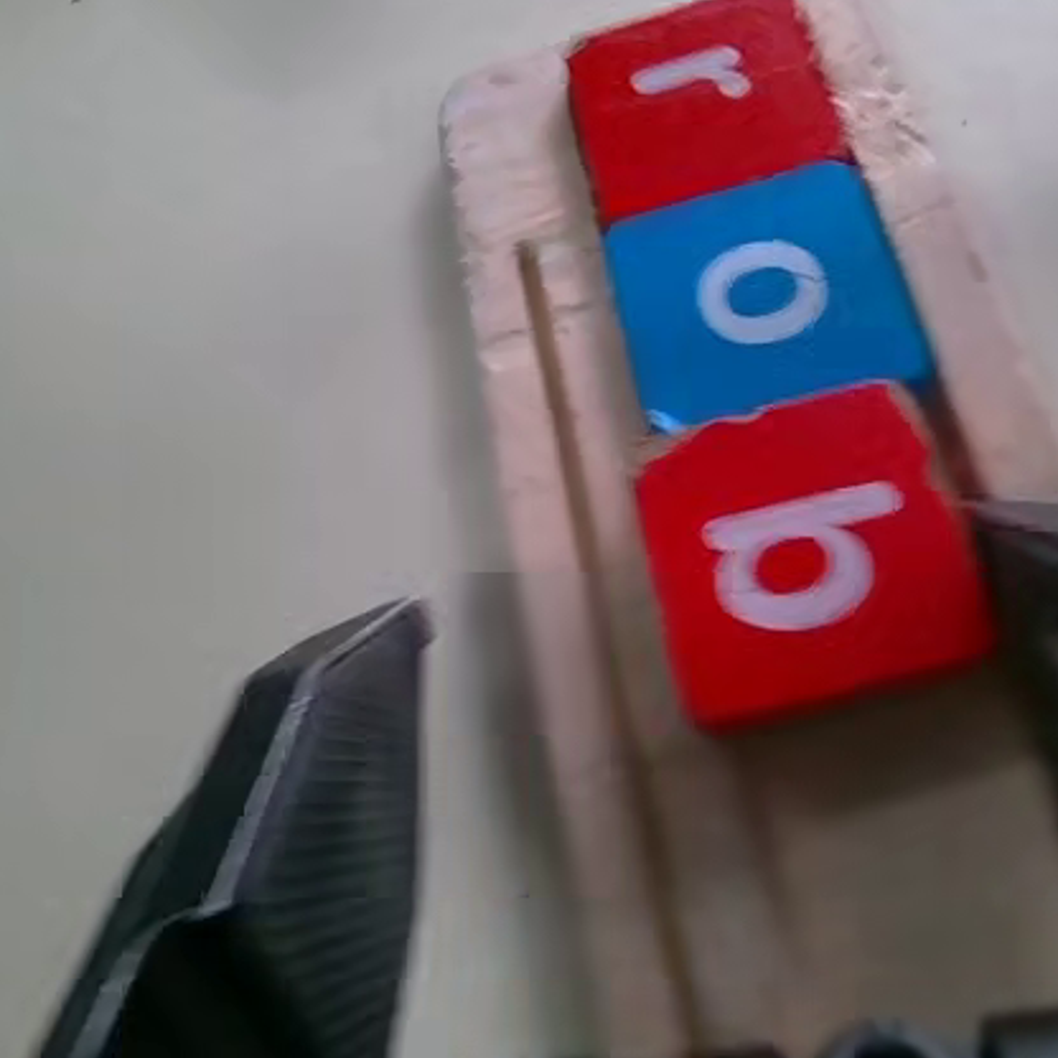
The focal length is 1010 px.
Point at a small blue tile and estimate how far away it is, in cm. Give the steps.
Pixel: (759, 291)
Endpoints: (627, 332), (899, 268)
Apparent size = √((899 − 627)² + (332 − 268)²) = 279 px
True size ≈ 3.1 cm
Depth = focal length × true size / apparent size = 1010 × 3.1 / 279 = 11.2 cm
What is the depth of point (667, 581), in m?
0.102
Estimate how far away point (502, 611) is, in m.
0.115
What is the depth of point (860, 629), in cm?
9.7
